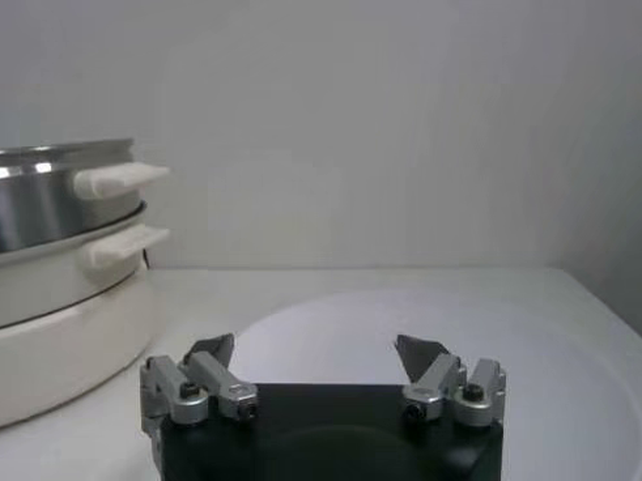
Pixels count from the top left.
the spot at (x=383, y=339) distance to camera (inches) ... 17
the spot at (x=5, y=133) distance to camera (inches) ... 27
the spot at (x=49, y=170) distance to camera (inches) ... 12
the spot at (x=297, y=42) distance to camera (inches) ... 23
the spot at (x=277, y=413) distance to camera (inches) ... 6
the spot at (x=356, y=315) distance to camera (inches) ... 18
